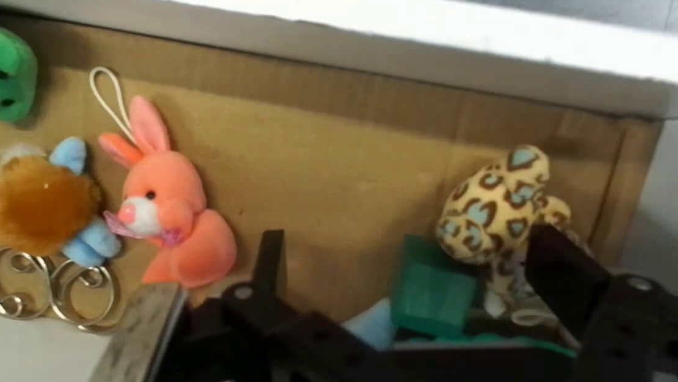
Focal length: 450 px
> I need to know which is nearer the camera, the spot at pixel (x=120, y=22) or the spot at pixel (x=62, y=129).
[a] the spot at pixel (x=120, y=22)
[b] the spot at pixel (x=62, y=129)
a
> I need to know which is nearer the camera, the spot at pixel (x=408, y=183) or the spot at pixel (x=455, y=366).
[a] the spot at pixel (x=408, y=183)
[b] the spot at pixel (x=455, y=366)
b
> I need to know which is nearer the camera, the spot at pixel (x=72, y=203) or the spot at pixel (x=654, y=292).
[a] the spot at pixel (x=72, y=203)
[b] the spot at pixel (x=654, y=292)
b
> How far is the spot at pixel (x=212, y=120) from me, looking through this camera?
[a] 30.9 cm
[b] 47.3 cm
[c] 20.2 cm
c
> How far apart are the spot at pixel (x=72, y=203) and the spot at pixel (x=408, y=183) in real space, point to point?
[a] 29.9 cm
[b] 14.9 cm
b
